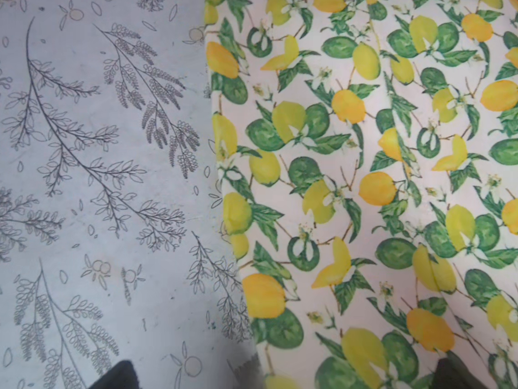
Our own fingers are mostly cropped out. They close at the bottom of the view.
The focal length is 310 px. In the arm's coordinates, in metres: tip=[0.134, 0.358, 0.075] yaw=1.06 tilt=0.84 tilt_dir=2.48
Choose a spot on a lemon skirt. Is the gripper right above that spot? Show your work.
Lemon skirt: at (469, 174)
Where the gripper would land: (265, 362)
Gap right in the image ≈ 0.124 m
Gap up in the image ≈ 0.102 m
Image right, in the arm's axes = (cos(yaw), sin(yaw)) = (cos(1.06), sin(1.06)) = (0.489, 0.872)
Image up, in the arm's axes = (-sin(yaw), cos(yaw)) = (-0.872, 0.489)
Move = gap right × image right + gap up × image up = 0.124 × (0.489, 0.872) + 0.102 × (-0.872, 0.489) = (-0.028, 0.158) m
Goal = tip + move = (0.134, 0.358) + (-0.028, 0.158) = (0.106, 0.516) m
Length of the move = √((-0.028)² + 0.158²) = 0.160 m
Lined up (within 0.02 m)? 0.160 ≥ 0.02, so no
